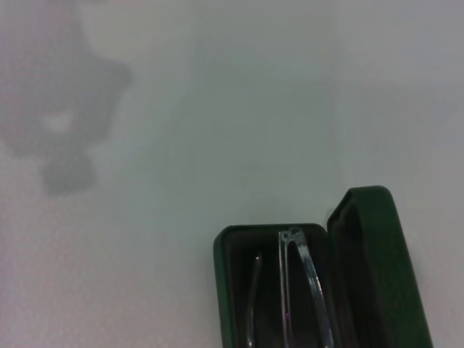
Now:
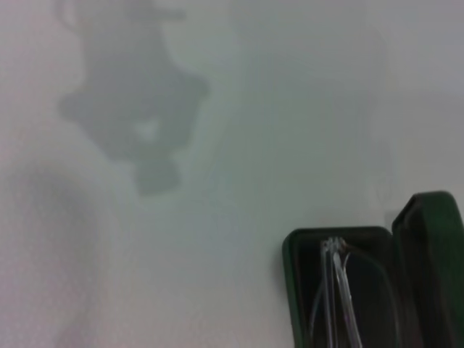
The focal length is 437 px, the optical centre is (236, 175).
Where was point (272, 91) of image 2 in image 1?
[204, 83]
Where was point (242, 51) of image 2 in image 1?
[171, 40]
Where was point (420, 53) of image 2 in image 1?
[360, 44]
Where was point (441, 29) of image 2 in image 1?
[381, 20]
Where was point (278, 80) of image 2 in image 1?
[210, 71]
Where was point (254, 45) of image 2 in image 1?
[185, 33]
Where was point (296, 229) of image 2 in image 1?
[228, 227]
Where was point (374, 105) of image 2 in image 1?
[311, 98]
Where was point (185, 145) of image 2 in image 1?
[105, 140]
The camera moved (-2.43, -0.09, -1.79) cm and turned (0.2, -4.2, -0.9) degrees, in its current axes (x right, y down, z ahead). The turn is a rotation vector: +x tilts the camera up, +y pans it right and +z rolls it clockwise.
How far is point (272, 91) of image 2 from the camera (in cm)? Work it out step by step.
In image 1: (204, 83)
Lens distortion: small
Corrected for the turn = (204, 83) rotated by (-0.2, 4.2, 0.9) degrees = (238, 85)
Parallax in x = 238 − 272 = -34 px
Pixels from centre = 238 − 236 = 2 px
Depth = (focal length × move right − pixels from centre × move ahead) ÷ parallax = (437 × (-2.43) − 2 × (-1.79)) ÷ (-34) = (-1061.91 − (-3.58)) ÷ (-34) = -1058.33 ÷ (-34) = 31.1 cm
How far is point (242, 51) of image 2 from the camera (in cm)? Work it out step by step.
In image 1: (171, 40)
Lens distortion: small
Corrected for the turn = (171, 40) rotated by (-0.2, 4.2, 0.9) degrees = (206, 42)
Parallax in x = 206 − 242 = -36 px
Pixels from centre = 206 − 236 = -30 px
Depth = (focal length × move right − pixels from centre × move ahead) ÷ parallax = (437 × (-2.43) − (-30) × (-1.79)) ÷ (-36) = (-1061.91 − 53.7) ÷ (-36) = -1115.61 ÷ (-36) = 31.0 cm
